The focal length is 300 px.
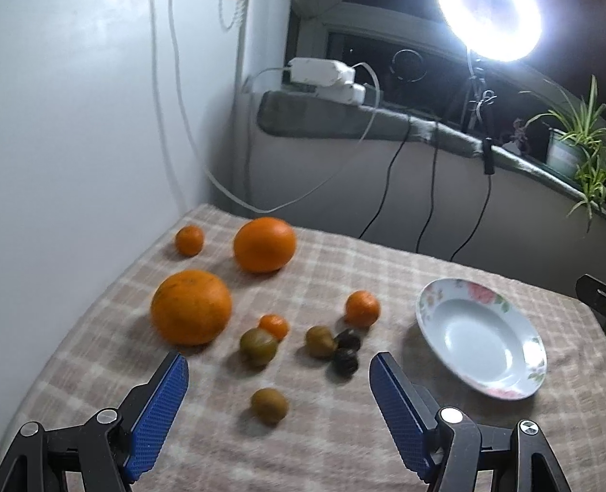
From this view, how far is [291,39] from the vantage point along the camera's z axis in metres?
0.96

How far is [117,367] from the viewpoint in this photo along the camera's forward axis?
0.20 meters

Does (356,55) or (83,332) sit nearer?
(83,332)

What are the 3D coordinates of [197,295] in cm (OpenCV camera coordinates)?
(-8.6, 3.9, 22.6)

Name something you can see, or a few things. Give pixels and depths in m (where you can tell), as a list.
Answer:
- ring light (489, 12)
- grey sill (382, 122): 0.486 m
- checked cloth (285, 462): 0.161 m
- potted plant (572, 151)

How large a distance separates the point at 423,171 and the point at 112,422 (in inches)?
22.13

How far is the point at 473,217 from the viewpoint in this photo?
52.1 centimetres

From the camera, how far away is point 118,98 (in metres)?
0.23

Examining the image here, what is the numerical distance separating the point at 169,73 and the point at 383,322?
40.0cm

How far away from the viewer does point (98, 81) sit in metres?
0.20

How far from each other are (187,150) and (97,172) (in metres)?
0.18

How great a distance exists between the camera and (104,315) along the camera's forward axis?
24.5 centimetres

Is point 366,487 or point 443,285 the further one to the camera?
point 443,285

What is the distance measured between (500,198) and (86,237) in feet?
2.20

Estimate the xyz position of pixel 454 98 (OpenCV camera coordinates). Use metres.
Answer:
(0.334, -0.331, 0.526)

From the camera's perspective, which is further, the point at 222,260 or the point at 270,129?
the point at 270,129

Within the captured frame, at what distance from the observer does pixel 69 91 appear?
17.0 cm

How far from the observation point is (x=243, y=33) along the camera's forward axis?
0.45 m
